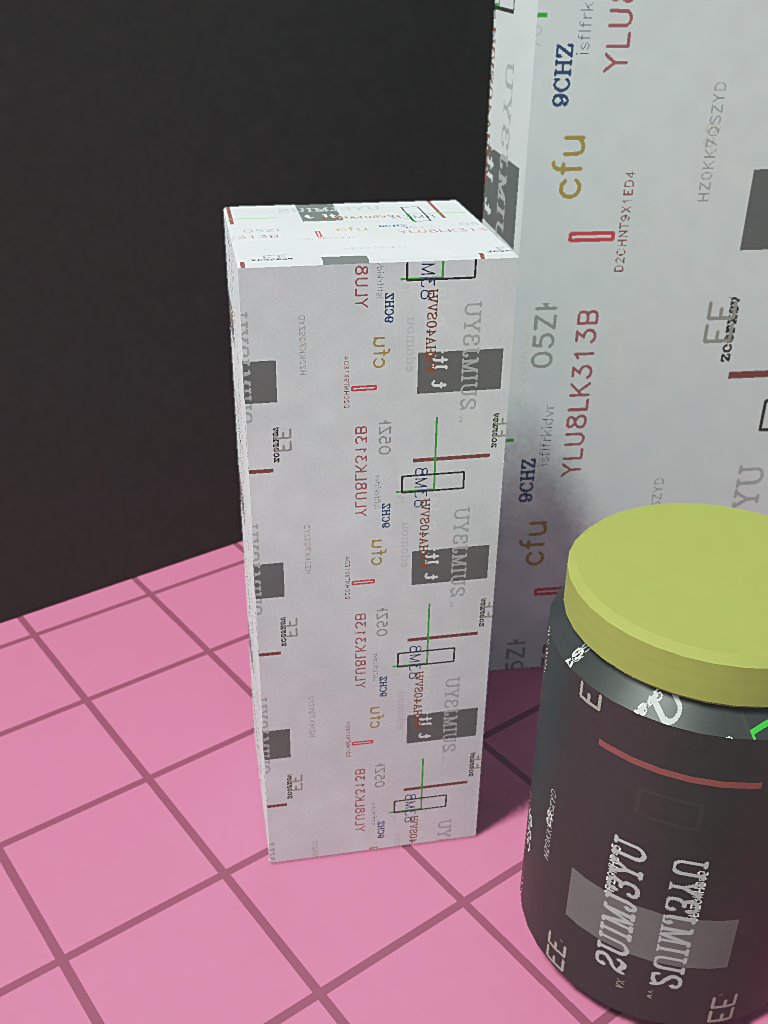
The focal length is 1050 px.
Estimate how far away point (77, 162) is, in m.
0.415
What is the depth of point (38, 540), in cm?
47.0
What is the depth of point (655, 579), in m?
0.270
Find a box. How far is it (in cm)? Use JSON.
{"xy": [369, 510], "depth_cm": 29.6}
